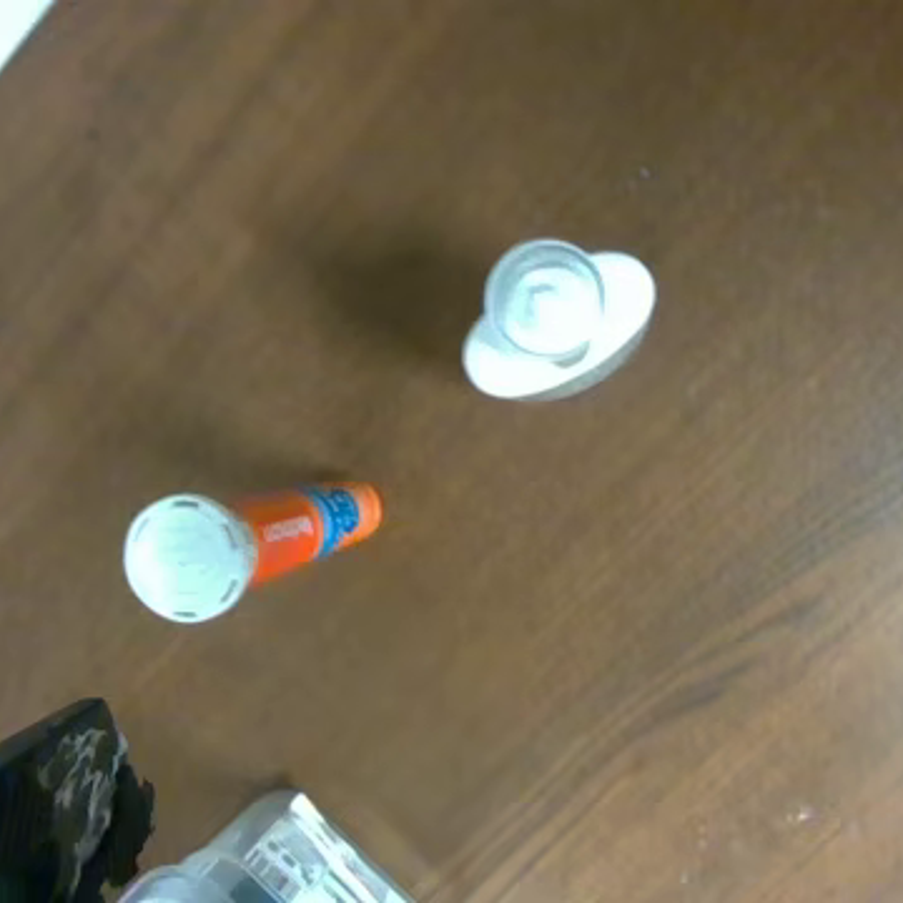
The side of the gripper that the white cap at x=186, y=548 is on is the left.
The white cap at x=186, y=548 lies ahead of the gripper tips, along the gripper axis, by 115 mm.
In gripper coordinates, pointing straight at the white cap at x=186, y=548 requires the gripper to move down.
